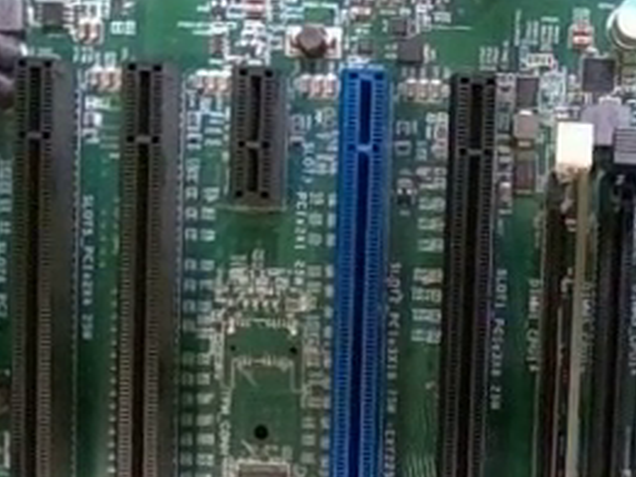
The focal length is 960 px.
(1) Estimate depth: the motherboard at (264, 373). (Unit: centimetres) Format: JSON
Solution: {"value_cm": 19.1}
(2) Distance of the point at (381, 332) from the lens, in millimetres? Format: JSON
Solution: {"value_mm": 185}
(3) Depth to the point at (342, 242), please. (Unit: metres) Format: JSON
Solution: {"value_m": 0.181}
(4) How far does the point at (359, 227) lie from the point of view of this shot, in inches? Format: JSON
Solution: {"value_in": 7.1}
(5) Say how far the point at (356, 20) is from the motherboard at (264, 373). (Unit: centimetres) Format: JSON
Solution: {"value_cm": 7.1}
